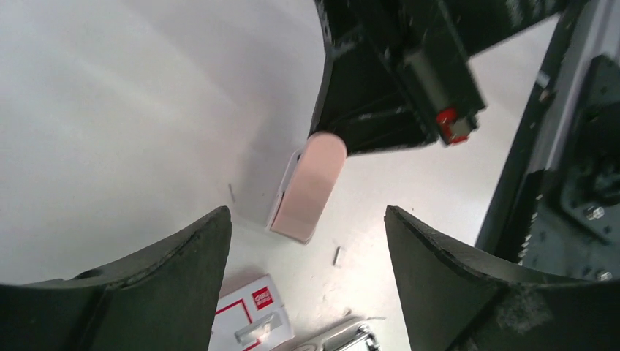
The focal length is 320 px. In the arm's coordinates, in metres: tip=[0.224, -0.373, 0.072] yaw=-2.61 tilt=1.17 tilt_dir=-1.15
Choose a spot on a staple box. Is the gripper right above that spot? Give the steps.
Staple box: pixel (248, 311)
Where the gripper would land: (296, 222)
Gap right in the picture ≈ -0.021 m
Gap up in the picture ≈ -0.048 m
Picture right, in the arm's axes = (cos(yaw), sin(yaw)) = (cos(-2.61), sin(-2.61)) = (-0.862, -0.507)
Picture up, in the arm's axes = (-sin(yaw), cos(yaw)) = (0.507, -0.862)
Move = gap right × picture right + gap up × picture up = -0.021 × (-0.862, -0.507) + (-0.048) × (0.507, -0.862) = (-0.006, 0.052) m
Goal = tip + move = (0.224, -0.373) + (-0.006, 0.052) = (0.218, -0.321) m
Distance to move = √((-0.006)² + 0.052²) = 0.052 m
Lined up (within 0.02 m)? 0.052 ≥ 0.02, so no
